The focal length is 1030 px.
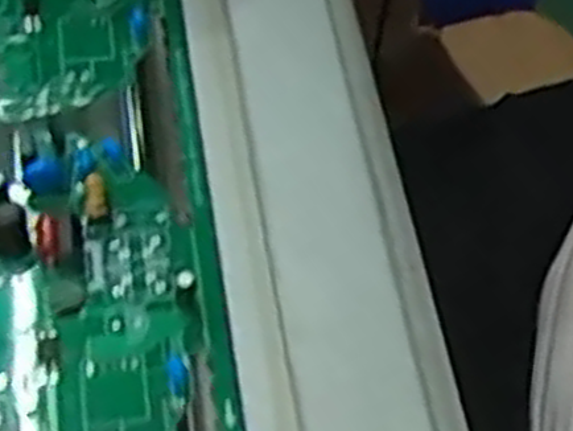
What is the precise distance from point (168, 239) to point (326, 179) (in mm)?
43

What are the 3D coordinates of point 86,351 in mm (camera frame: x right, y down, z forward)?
(-46, 31, 238)

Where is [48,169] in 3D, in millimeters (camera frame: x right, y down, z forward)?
(-59, -11, 254)

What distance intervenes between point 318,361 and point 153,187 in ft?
0.222

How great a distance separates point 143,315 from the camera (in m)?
0.245

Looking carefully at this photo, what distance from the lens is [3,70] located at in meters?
0.278

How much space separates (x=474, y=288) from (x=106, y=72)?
202mm

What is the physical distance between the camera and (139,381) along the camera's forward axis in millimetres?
237

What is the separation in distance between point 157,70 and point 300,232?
0.085 m

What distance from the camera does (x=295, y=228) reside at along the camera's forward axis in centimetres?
25.1

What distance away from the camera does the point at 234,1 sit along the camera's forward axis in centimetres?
28.5

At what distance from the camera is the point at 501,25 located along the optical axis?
1.099 m

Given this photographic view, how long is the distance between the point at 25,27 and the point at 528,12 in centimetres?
91.8

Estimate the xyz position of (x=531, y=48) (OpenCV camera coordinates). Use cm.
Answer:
(26.1, -17.8, 109.7)

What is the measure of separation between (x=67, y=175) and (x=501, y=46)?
35.23 inches

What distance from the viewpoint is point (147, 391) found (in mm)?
236

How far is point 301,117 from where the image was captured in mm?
271

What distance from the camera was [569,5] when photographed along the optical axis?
1376 millimetres
